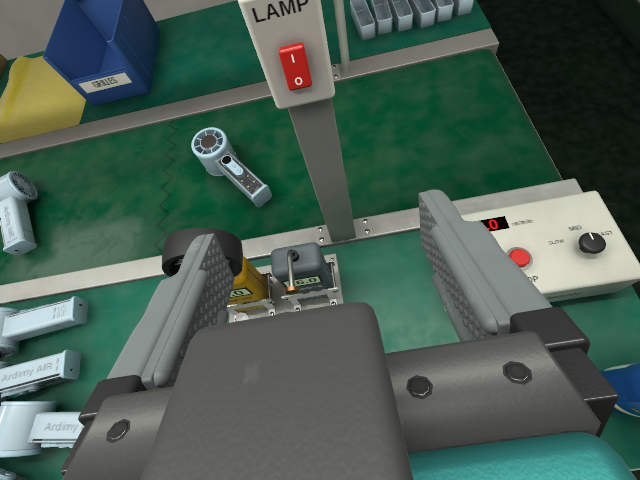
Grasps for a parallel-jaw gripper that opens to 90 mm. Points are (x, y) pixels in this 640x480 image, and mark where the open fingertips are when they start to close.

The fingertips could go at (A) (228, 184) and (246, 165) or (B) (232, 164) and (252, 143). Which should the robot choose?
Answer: A

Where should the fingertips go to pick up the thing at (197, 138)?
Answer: [[221, 179], [243, 158]]

